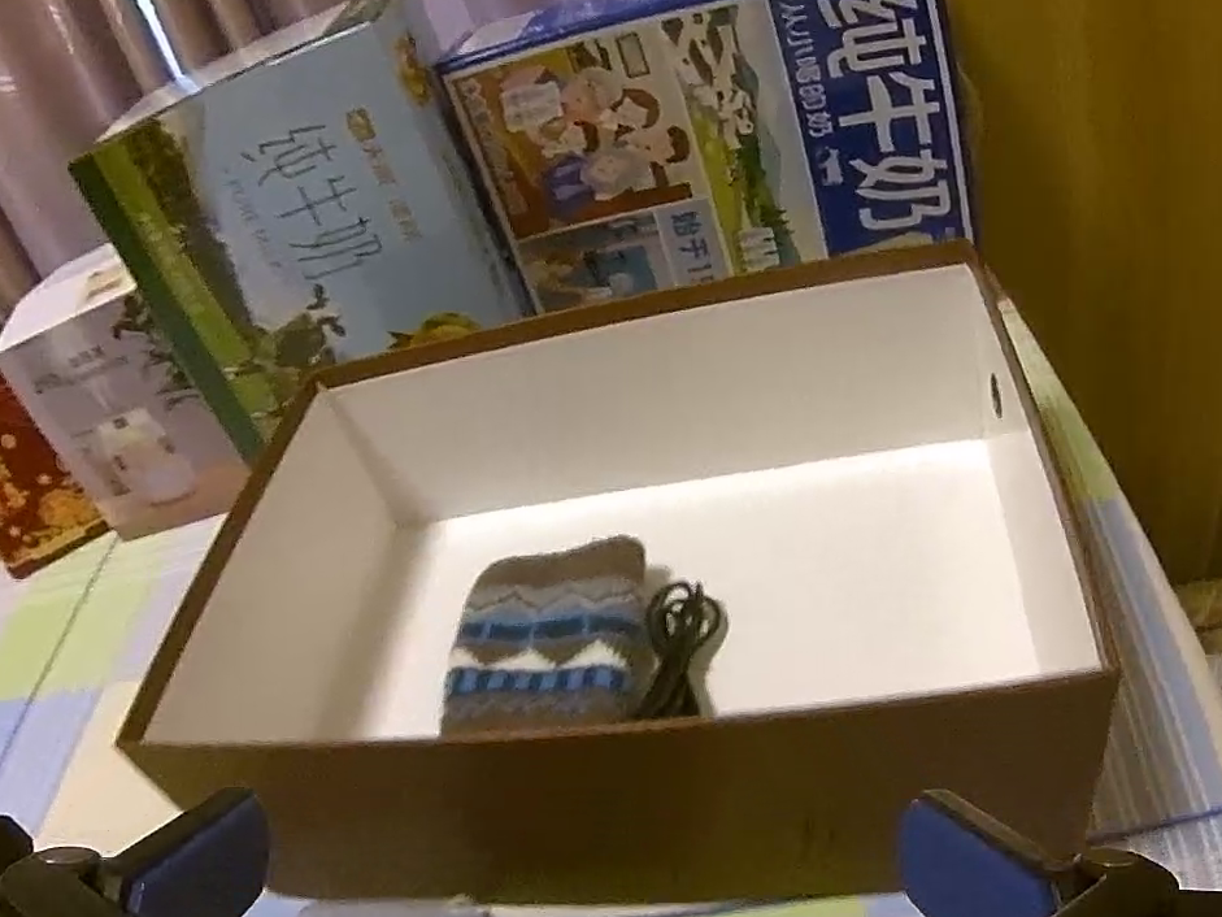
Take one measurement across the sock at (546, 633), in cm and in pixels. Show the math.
Physical size ≈ 9.0 cm
Opposite edges: (456, 640), (644, 627)
Size in pixels = sqrt((644 - 456)^2 + (640 - 627)^2) = 188 px
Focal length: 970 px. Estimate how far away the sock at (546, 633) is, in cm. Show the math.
Distance = focal length * physical size / size in pixels = 970 * 9.0 / 188 = 46.4 cm
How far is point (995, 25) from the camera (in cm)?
51.6
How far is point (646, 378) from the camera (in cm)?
47.3
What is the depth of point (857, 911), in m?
0.327
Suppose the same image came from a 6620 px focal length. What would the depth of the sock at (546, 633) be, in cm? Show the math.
Distance = focal length * physical size / size in pixels = 6620 * 9.0 / 188 = 316.9 cm
